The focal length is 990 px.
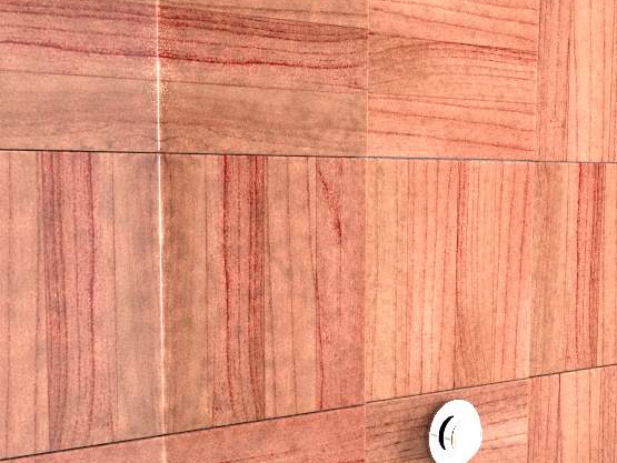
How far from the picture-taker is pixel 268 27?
91 centimetres

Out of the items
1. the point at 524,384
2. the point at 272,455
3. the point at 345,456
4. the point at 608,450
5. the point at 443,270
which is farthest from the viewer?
the point at 272,455

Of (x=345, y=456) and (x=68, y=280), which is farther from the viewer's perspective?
(x=68, y=280)

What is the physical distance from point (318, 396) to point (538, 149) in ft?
1.03

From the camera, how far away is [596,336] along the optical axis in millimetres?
625

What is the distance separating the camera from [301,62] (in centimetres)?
87

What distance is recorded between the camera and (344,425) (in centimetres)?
83

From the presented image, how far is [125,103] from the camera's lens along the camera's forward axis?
1.06 meters

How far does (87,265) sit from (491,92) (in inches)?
20.3

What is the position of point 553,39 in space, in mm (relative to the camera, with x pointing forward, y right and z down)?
(652, 156, -122)

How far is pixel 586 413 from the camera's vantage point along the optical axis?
24.9 inches

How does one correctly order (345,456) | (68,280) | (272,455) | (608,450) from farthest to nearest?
(68,280)
(272,455)
(345,456)
(608,450)

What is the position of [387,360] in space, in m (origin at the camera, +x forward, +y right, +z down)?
(0.78, 0.06, 0.10)

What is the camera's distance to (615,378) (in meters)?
0.61

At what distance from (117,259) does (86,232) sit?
0.15ft

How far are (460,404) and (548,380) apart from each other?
8cm

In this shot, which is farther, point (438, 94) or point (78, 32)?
point (78, 32)

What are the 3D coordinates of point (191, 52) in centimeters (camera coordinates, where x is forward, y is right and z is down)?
(102, -12, -18)

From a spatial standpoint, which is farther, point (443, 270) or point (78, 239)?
point (78, 239)

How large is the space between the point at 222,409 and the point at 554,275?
0.45 meters

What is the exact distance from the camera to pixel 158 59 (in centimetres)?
108

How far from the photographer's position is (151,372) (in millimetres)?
1086

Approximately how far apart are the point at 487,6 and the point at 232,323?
42 cm
